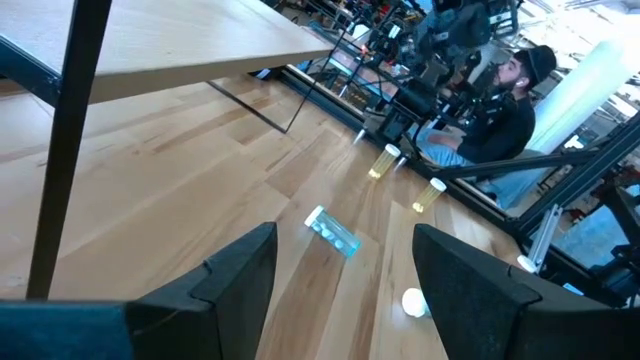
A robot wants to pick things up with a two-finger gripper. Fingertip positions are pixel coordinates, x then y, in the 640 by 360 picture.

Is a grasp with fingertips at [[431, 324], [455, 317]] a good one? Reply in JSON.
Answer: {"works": false, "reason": "misses"}

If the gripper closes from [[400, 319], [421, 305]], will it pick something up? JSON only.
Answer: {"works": true}

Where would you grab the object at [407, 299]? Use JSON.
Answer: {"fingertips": [[391, 308], [422, 304]]}

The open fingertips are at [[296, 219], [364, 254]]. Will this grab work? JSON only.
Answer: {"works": true}

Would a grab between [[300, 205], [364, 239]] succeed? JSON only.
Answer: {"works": false, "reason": "slips"}

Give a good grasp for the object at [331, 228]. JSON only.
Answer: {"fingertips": [[306, 211], [359, 257]]}

